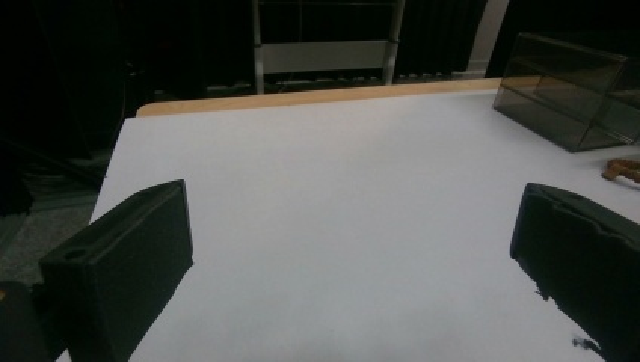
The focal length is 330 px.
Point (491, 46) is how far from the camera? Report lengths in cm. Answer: 260cm
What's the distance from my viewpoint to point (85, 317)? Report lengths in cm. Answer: 6cm
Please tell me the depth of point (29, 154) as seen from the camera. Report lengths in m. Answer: 1.07m
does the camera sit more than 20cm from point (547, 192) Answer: no
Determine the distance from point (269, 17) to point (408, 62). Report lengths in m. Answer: 1.08m
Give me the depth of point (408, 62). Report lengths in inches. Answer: 95in
